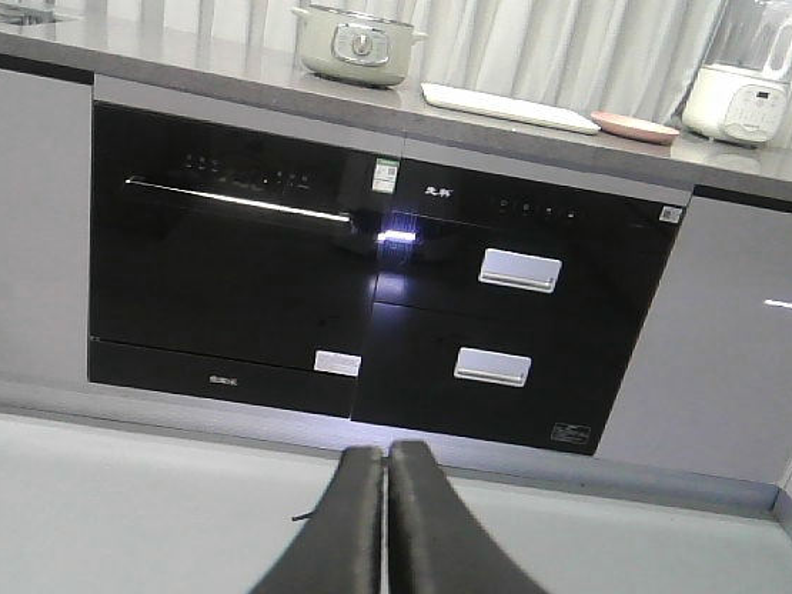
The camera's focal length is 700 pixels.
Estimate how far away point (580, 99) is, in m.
1.969
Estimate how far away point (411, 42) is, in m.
1.547
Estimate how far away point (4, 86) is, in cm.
130.3
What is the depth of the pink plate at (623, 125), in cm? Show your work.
Actual size ≈ 18.2 cm
Edge pixels: (591, 117), (674, 138)
Size in pixels = √((674 − 591)² + (138 − 117)²) = 86 px
Distance from the camera = focal length × actual size / size in pixels = 700 × 18.2 / 86 = 148.1 cm
